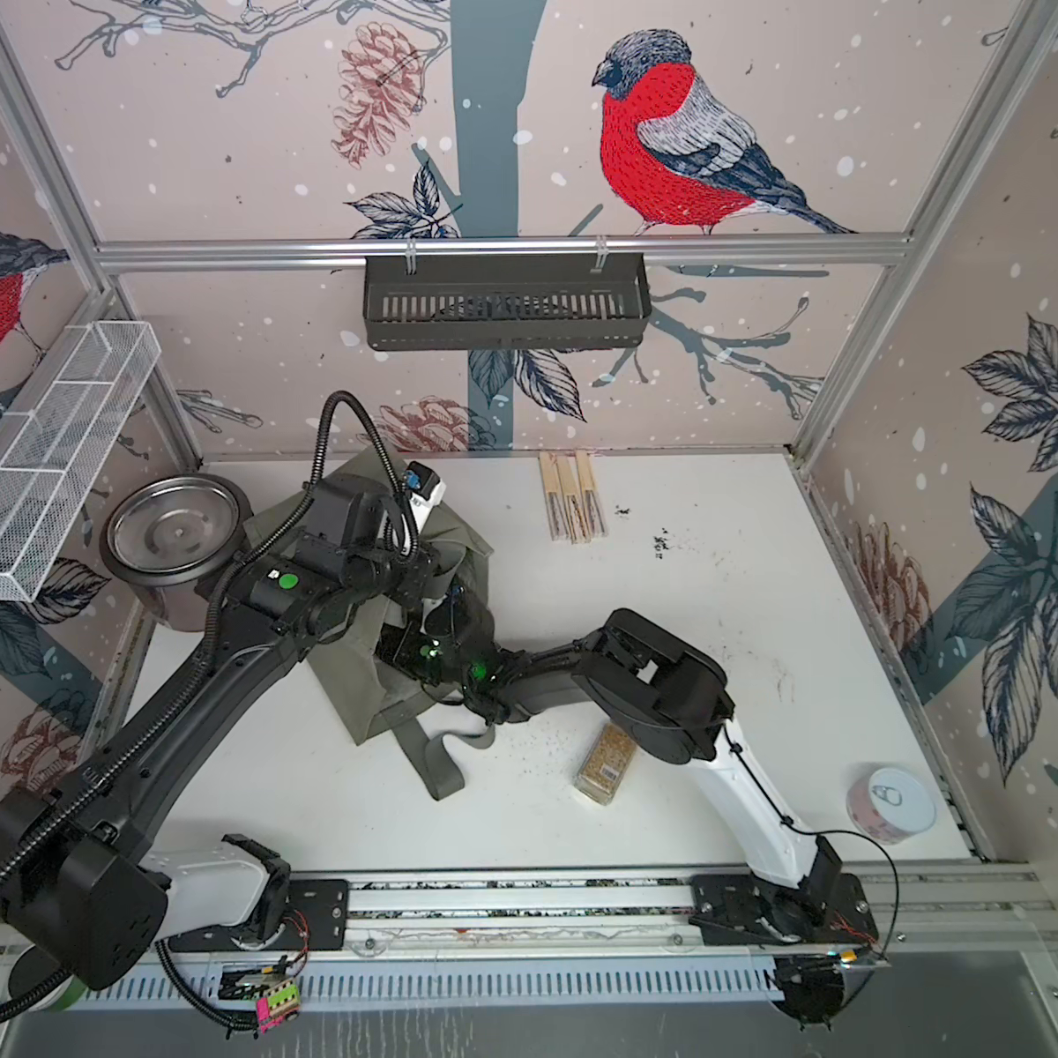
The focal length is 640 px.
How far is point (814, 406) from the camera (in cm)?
119.4
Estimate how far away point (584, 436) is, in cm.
125.3
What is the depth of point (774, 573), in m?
1.06
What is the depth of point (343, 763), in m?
0.87
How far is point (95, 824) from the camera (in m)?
0.40
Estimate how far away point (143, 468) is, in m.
1.13
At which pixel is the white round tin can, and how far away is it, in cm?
(884, 805), 77.4 cm
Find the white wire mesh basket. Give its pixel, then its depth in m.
(70, 424), 0.845 m
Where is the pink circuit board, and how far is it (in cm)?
(275, 997), 67.9 cm
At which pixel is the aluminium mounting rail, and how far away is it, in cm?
(923, 911), 76.3 cm
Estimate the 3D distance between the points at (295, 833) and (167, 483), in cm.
52.6
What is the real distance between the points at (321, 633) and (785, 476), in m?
0.99
